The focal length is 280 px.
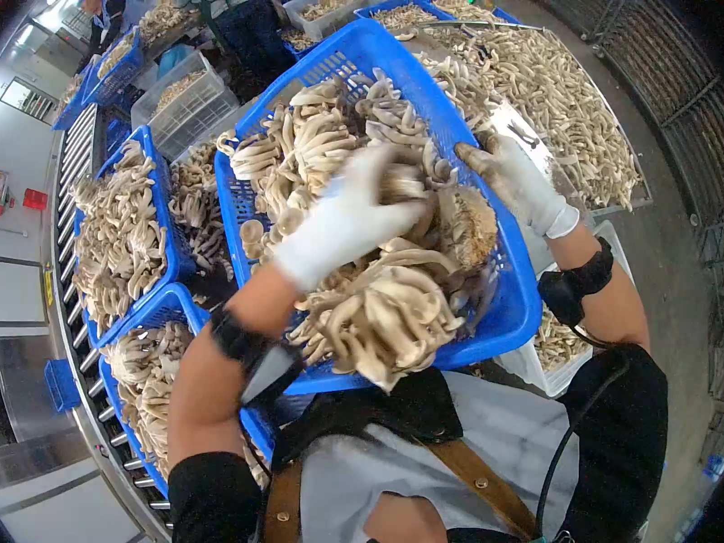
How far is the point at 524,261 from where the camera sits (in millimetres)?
273

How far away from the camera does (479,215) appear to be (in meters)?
0.282

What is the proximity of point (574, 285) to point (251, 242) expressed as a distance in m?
0.404

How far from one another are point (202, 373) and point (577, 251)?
398 mm

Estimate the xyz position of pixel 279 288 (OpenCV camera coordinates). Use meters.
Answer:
(-0.068, 0.014, 0.224)

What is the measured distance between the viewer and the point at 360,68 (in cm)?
45.0

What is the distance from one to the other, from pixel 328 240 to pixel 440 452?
0.201 meters

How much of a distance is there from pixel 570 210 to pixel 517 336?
0.507 feet

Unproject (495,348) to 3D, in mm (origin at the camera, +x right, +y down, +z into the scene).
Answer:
(160, 90, 293)

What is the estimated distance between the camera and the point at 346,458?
21.1cm

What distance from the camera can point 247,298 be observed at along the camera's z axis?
0.224 metres

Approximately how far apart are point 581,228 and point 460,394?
0.217 m

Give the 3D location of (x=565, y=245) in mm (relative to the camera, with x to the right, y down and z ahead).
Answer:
(226, -31, 248)

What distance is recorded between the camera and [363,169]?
229mm

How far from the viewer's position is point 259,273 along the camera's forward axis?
22.7 centimetres

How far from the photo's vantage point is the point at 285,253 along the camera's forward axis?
0.226 m

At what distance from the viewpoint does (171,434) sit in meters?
0.184
